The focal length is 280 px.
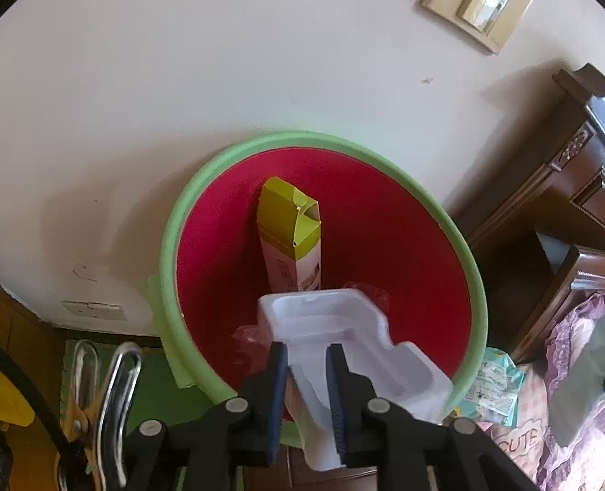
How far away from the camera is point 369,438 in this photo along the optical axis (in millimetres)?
63

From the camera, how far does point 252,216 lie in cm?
24.5

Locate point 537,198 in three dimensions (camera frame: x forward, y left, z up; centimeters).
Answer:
(26.7, -30.4, 7.1)

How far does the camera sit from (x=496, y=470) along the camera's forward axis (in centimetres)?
4.0

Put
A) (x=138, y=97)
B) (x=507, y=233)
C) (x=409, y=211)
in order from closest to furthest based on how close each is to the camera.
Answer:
(x=138, y=97)
(x=409, y=211)
(x=507, y=233)

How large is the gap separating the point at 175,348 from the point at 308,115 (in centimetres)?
20.4

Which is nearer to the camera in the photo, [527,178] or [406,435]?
[406,435]

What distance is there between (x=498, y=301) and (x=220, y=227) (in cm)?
48.1

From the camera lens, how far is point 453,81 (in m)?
0.191

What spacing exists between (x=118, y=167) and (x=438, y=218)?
0.321 metres

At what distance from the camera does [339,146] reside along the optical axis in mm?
238

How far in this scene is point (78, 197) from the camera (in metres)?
0.255

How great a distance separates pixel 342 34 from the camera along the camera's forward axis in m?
0.163

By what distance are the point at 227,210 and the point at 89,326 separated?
72.2 centimetres

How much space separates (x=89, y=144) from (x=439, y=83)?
0.331 meters

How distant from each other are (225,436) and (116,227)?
13.50 inches

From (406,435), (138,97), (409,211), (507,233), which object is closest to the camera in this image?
(406,435)

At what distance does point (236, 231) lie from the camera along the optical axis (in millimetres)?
240

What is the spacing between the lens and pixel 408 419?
66 mm

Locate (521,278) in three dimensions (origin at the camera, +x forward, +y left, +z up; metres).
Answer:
(0.370, -0.374, -0.046)

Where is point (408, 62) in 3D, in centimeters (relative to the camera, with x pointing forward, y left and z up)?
(18.1, -8.4, 15.2)

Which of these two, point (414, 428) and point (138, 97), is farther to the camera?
point (138, 97)
